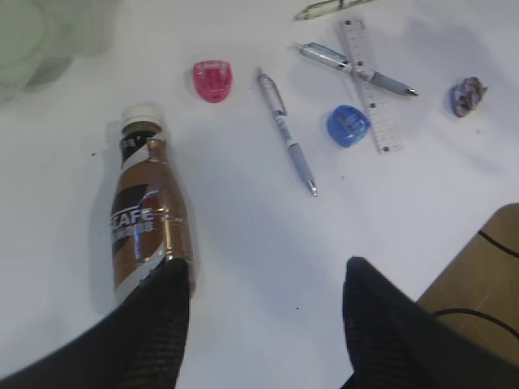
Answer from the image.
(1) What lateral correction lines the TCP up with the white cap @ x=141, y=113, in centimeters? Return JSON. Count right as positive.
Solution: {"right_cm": -10.3}
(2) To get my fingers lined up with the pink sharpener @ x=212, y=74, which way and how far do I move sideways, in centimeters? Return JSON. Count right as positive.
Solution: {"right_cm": -5.1}
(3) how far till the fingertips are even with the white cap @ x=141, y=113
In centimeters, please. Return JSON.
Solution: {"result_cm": 23.3}
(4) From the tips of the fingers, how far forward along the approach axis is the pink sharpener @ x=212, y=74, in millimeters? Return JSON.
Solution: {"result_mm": 298}
